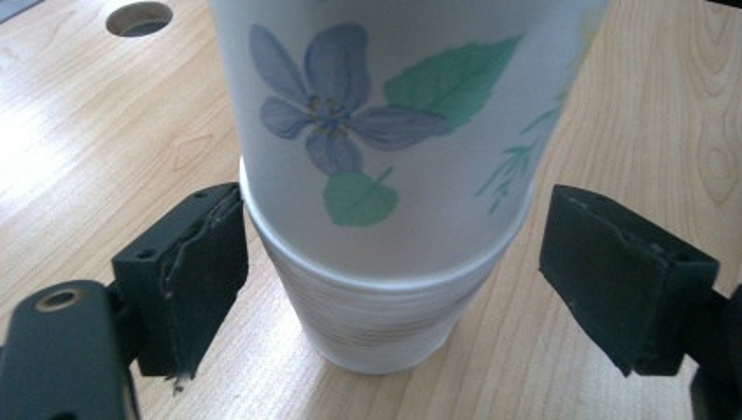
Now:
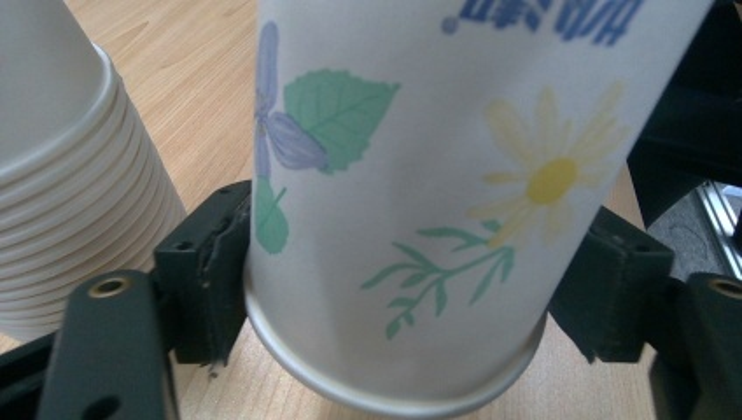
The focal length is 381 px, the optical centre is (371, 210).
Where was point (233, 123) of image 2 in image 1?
hidden
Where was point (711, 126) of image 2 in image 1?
out of view
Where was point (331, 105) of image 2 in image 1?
moved
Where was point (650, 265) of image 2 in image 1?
on the gripper
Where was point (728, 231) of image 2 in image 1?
out of view
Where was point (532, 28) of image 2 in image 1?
out of view
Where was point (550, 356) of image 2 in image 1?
out of view
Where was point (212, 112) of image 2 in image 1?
hidden
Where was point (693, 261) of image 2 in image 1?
out of view
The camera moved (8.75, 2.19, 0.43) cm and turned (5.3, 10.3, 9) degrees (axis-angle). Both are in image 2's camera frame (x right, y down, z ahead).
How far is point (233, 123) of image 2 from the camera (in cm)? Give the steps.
Match in image 1: hidden, so can't triangulate
Depth by eye ≈ 24.2 cm
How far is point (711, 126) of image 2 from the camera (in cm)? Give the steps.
Match in image 1: out of view, so can't triangulate
Depth by eye ≈ 29.8 cm
